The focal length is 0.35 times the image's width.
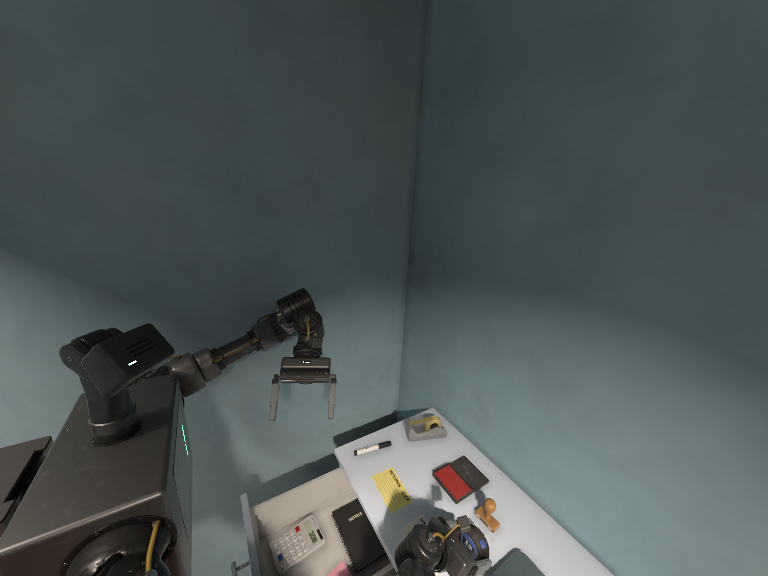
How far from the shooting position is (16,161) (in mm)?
647

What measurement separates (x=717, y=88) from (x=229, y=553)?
6.619 feet

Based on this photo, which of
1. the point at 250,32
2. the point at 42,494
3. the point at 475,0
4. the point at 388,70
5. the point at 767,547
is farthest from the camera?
the point at 388,70

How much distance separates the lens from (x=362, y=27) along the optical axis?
3.062 ft

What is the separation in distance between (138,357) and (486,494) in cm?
96.9

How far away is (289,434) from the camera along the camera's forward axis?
1.219 meters

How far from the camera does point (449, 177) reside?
1025 mm

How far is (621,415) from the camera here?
0.662m

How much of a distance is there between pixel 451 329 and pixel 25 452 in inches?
42.34

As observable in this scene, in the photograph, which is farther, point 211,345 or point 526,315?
point 211,345

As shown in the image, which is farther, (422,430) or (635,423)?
(422,430)

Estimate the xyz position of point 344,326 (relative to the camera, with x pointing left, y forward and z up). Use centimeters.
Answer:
(16.3, 121.2, -15.9)

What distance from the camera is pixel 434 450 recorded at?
103.8 cm

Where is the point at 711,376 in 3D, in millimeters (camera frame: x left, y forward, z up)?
(-595, 533, -161)

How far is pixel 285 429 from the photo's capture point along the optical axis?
3.943 feet

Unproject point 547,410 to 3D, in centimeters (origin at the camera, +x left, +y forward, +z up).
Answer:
(-45.3, 81.3, -33.9)

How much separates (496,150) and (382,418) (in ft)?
4.187

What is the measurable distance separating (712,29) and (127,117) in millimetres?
1192

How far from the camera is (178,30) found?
2.365 ft

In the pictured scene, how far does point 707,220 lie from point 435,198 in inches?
28.55

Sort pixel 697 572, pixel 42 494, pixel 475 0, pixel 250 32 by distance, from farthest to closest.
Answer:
1. pixel 475 0
2. pixel 250 32
3. pixel 697 572
4. pixel 42 494

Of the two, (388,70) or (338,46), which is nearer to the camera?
(338,46)

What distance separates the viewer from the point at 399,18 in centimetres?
98.4
